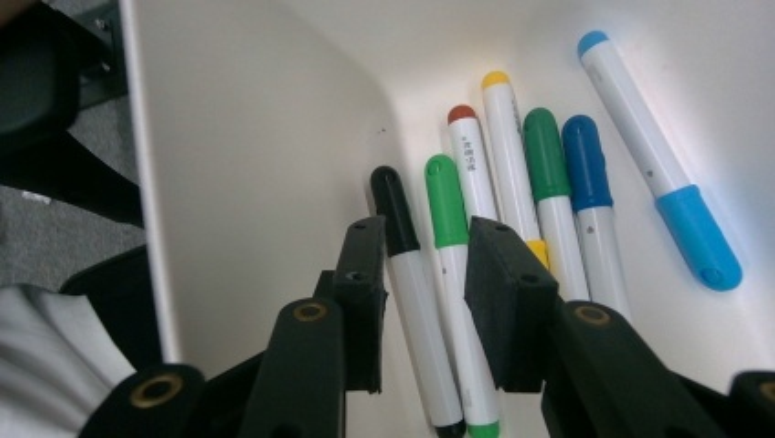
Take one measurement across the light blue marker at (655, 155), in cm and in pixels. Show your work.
True size ≈ 13.3 cm
Edge pixels: (590, 32), (727, 290)
Apparent size = √((727 - 590)² + (290 - 32)²) = 292 px
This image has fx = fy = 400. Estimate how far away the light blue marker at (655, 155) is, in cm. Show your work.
Distance from the camera = focal length × true size / apparent size = 400 × 13.3 / 292 = 18.2 cm
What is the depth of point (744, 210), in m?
0.171
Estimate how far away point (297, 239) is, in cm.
11.2
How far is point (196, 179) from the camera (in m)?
0.088
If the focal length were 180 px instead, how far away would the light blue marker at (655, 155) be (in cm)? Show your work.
Distance from the camera = focal length × true size / apparent size = 180 × 13.3 / 292 = 8.2 cm
